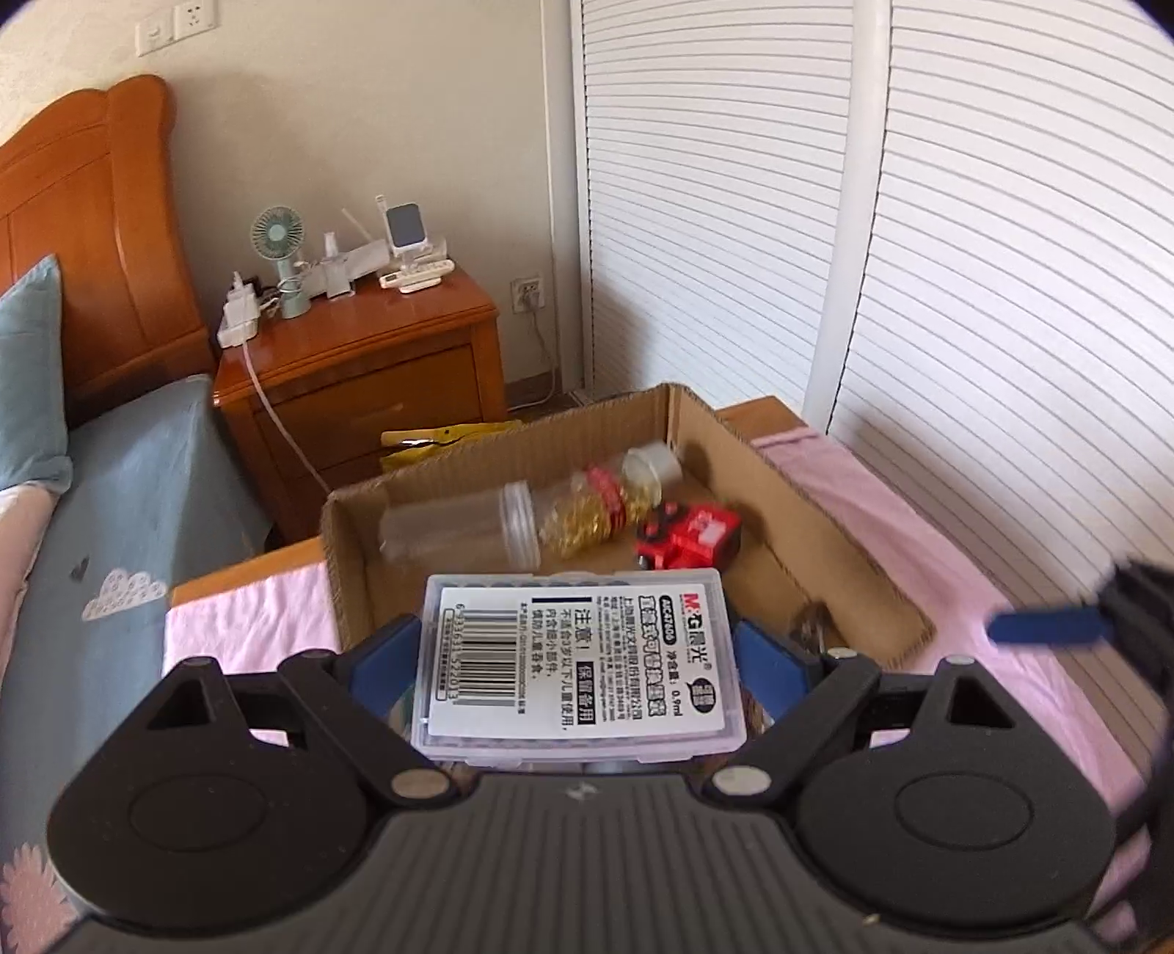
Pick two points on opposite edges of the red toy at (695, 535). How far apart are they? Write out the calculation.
Physical size ~ 6.2 cm
Opposite edges: (636, 535), (740, 536)
Apparent size = sqrt((740 - 636)**2 + (536 - 535)**2) = 104 px
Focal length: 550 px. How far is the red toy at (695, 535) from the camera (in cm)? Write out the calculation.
Depth = focal length * physical size / apparent size = 550 * 6.2 / 104 = 32.8 cm
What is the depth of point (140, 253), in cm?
63.8
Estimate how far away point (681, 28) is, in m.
0.616
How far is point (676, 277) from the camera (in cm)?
93.2
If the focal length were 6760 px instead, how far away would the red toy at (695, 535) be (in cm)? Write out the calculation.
Depth = focal length * physical size / apparent size = 6760 * 6.2 / 104 = 403.0 cm
